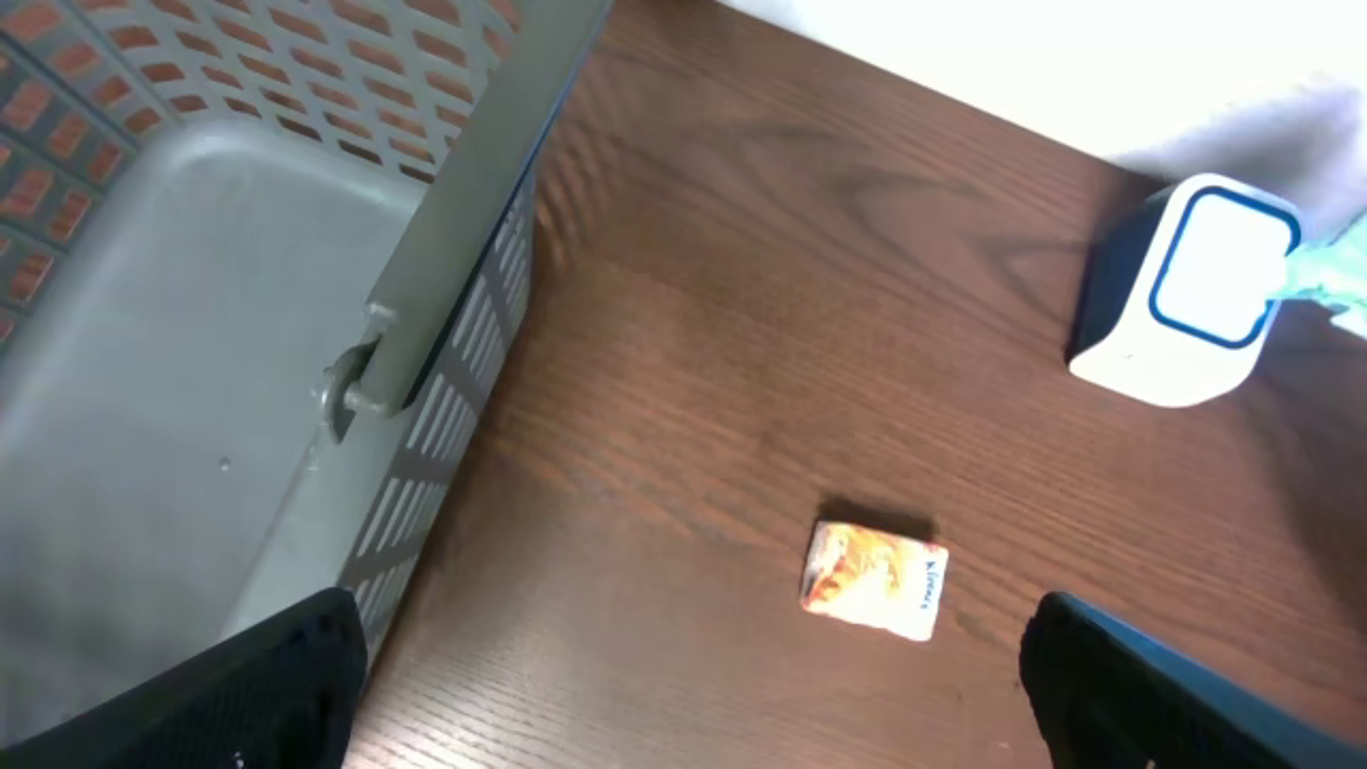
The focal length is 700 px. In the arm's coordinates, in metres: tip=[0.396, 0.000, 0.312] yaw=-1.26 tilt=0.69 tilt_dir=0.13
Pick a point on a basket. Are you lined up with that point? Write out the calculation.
Basket: at (268, 150)
Where the gripper would land if lowered vertically: (607, 563)
Error right in the image ≈ -0.208 m
Error up in the image ≈ 0.237 m
Image right, in the arm's axes = (cos(yaw), sin(yaw)) = (cos(-1.26), sin(-1.26)) = (0.306, -0.952)
Image up, in the arm's axes = (-sin(yaw), cos(yaw)) = (0.952, 0.306)
Move = error right × image right + error up × image up = -0.208 × (0.306, -0.952) + 0.237 × (0.952, 0.306) = (0.162, 0.271) m
Target = tip + move = (0.396, 0.000) + (0.162, 0.271) = (0.558, 0.271) m
Distance to move = √(0.162² + 0.271²) = 0.316 m
Lined up (within 0.02 m)? 0.316 ≥ 0.02, so no
